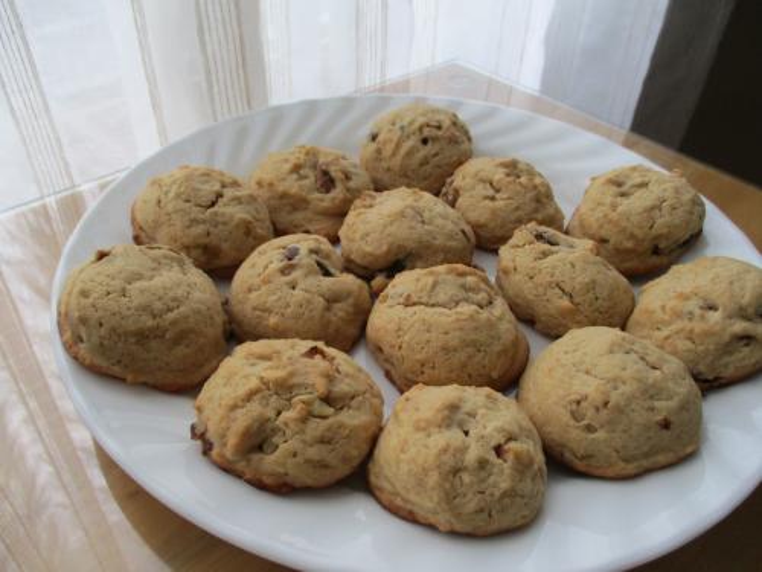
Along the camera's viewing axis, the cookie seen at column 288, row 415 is 14.2 inches out.
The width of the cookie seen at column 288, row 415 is 2.4 inches.
